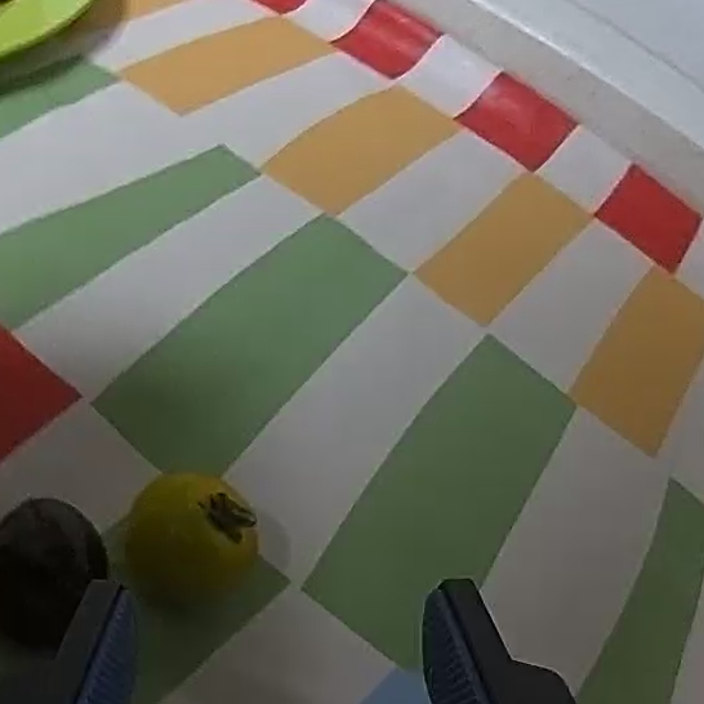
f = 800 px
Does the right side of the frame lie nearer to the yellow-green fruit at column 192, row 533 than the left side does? no
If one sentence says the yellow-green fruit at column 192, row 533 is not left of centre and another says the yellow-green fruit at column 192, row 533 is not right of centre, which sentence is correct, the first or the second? the second
